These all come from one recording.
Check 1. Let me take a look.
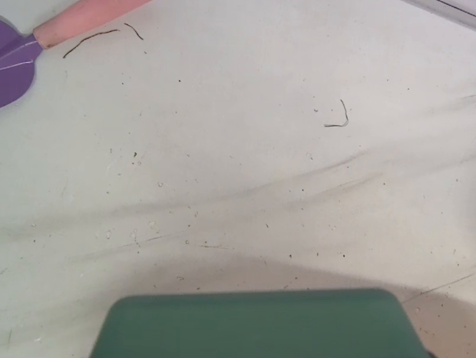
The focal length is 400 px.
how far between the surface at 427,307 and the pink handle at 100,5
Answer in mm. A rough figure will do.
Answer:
367 millimeters
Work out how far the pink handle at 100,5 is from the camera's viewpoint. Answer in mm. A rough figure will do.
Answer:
312 millimeters
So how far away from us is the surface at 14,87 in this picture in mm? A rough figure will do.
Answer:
320 millimeters
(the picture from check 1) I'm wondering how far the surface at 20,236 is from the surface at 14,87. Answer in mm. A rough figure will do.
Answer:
107 millimeters
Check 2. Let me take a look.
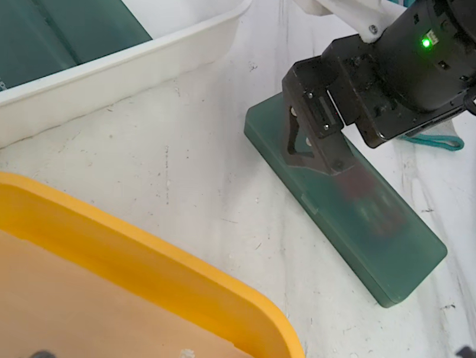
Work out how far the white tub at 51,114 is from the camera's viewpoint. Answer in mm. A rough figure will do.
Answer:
330 millimeters
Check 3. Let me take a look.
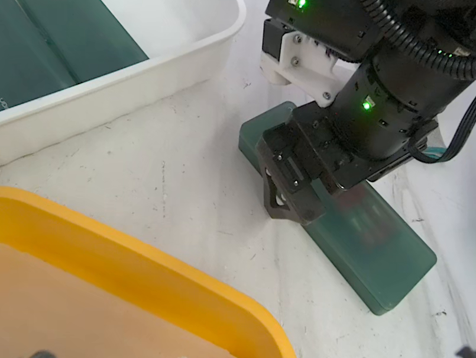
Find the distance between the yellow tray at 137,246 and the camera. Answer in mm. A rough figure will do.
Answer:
256 millimeters
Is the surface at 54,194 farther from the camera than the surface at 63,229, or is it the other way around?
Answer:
the surface at 54,194
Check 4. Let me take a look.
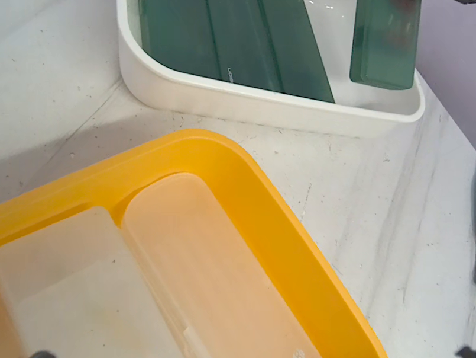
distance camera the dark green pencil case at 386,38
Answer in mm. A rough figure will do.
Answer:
394 millimeters
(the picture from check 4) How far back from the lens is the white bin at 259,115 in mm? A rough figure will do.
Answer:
393 millimeters
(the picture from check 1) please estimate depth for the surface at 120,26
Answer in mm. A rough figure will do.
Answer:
341 millimeters
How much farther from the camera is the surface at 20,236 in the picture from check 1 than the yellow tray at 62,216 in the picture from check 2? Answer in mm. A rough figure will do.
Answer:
59 millimeters
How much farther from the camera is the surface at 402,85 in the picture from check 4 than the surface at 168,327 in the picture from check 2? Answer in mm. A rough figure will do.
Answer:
143 millimeters
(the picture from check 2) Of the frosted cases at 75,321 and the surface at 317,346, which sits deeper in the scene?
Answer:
the surface at 317,346
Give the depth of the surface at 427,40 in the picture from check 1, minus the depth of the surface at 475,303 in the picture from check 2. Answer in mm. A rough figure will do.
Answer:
53 millimeters
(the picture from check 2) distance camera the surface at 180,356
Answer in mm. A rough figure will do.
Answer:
254 millimeters
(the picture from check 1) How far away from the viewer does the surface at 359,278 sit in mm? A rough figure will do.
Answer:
350 millimeters
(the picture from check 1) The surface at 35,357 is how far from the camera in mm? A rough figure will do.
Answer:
307 millimeters
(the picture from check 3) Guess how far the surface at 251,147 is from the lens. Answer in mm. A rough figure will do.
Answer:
374 millimeters
